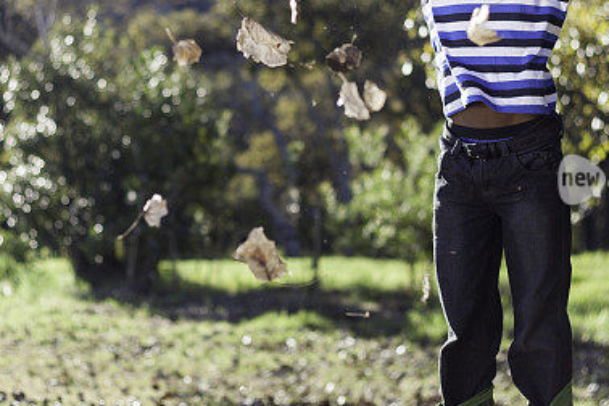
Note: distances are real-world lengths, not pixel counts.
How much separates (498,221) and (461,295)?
1.06ft

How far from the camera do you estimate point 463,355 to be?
3.82 m

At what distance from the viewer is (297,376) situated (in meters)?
10.5

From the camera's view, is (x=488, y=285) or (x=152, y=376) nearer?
(x=488, y=285)

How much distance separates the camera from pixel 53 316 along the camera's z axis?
13.4 m

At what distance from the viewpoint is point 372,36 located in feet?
90.5

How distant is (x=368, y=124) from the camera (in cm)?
2369

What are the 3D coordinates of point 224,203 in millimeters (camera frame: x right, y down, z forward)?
(-1579, 13, 18899)

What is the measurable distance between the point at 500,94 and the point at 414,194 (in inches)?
450

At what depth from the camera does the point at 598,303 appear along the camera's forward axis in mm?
15137

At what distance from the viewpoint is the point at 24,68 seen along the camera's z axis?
16.9 m

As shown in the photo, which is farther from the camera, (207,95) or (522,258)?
(207,95)

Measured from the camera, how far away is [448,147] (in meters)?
3.71

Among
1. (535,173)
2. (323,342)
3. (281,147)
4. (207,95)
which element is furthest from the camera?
(281,147)

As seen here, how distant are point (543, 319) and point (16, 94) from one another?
1484cm

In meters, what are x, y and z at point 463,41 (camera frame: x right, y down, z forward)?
(0.58, -0.60, 3.55)

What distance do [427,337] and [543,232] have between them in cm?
978

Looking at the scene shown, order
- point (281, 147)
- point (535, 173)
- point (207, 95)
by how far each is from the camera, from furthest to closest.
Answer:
point (281, 147), point (207, 95), point (535, 173)

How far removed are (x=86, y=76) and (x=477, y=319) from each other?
13.9m

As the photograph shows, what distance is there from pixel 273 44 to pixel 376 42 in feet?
78.0

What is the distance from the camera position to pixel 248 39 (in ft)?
15.0

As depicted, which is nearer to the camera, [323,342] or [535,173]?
[535,173]

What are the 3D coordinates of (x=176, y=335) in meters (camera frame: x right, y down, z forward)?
(-1.71, 1.77, 12.75)
